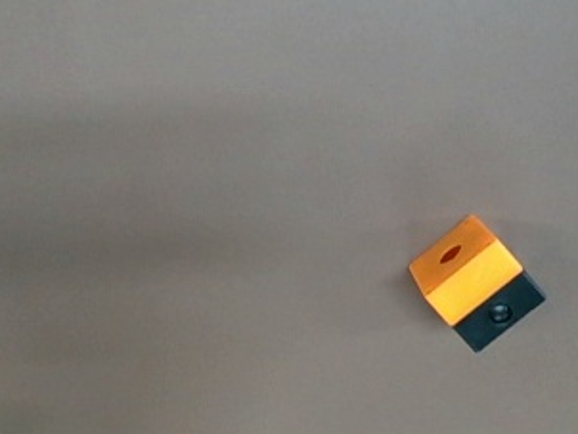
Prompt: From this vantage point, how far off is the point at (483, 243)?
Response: 58.5 centimetres

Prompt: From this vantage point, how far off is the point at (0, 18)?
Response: 58.5 centimetres

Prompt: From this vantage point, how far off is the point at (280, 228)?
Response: 64.1 centimetres

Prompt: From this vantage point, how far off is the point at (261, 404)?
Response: 68.6 centimetres

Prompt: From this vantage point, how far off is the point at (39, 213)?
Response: 63.0 centimetres

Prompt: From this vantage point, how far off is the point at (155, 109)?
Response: 61.0 centimetres

